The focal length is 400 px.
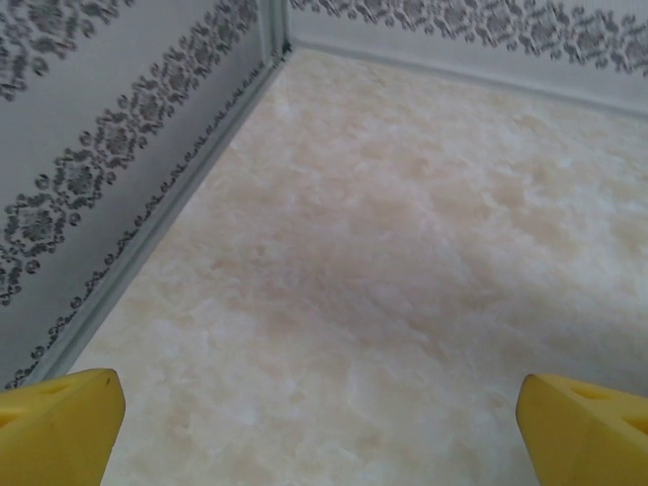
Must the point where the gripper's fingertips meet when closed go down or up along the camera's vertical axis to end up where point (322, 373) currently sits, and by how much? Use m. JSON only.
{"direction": "down", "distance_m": 0.079}

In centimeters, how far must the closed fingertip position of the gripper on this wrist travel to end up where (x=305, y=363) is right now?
27.7

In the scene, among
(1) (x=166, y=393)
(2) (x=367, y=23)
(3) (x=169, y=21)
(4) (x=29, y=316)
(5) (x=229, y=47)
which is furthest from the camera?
(2) (x=367, y=23)

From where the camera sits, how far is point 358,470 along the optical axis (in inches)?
12.35

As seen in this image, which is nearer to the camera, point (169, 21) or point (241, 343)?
point (241, 343)

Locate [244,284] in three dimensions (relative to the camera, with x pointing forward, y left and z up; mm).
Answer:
(406, 74, -38)

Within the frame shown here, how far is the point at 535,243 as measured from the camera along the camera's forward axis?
43.0 cm

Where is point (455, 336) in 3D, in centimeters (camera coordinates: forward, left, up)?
(37.4, -13.0, -8.5)

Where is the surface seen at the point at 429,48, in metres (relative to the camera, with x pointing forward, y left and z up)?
(0.605, -0.172, 0.303)

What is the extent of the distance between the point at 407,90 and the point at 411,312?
347 mm

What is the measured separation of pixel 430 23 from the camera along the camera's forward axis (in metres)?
0.577

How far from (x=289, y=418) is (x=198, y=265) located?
0.180m

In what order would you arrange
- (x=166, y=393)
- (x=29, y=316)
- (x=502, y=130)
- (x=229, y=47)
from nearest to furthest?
(x=166, y=393) < (x=29, y=316) < (x=502, y=130) < (x=229, y=47)

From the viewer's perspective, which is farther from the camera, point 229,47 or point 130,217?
point 229,47

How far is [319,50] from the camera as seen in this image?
64.6 cm

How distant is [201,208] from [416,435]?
32.3 cm

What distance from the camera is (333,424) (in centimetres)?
33.2

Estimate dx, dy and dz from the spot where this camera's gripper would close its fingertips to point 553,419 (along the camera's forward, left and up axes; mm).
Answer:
(-13, -48, -1)

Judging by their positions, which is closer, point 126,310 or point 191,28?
point 126,310

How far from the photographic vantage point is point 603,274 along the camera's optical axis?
1.341ft

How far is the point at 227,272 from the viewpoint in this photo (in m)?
0.412

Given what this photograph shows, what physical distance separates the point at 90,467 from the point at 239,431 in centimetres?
27.0

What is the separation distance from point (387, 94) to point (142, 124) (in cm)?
33.1

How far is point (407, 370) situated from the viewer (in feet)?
1.173

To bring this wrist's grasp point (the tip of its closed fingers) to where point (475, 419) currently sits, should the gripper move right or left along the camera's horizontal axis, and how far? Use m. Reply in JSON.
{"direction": "right", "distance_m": 0.133}

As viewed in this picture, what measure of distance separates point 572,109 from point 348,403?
0.507 metres

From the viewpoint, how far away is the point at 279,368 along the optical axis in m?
0.359
